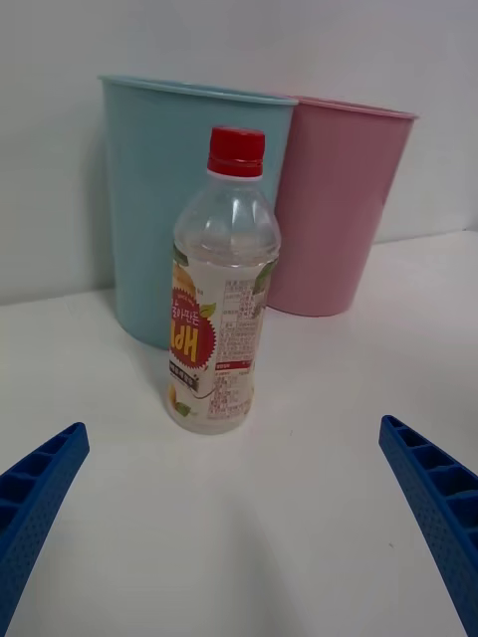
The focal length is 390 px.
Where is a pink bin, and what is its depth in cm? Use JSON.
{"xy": [339, 199], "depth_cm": 39.7}
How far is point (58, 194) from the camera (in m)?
0.39
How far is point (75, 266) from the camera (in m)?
0.44
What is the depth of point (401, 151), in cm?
40.1
